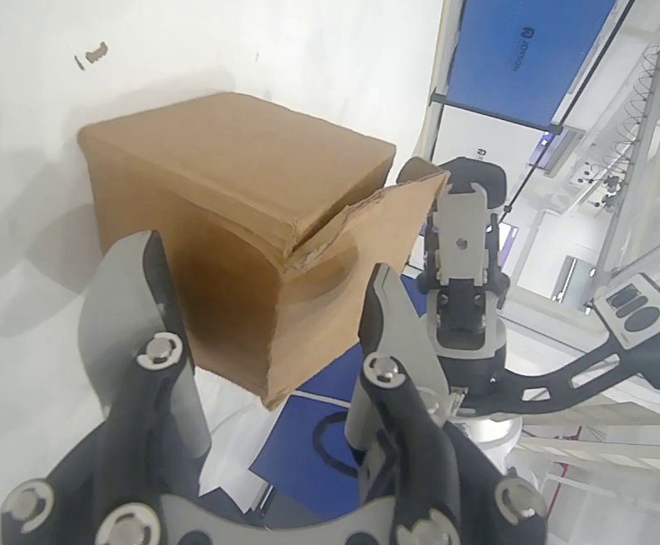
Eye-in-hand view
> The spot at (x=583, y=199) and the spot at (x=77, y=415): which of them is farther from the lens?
spot at (x=583, y=199)
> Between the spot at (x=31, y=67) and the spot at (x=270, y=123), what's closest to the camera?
spot at (x=31, y=67)
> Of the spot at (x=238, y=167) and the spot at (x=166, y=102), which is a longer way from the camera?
spot at (x=166, y=102)
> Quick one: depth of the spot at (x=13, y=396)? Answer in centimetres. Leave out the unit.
13
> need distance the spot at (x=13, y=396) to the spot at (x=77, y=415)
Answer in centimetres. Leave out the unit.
4
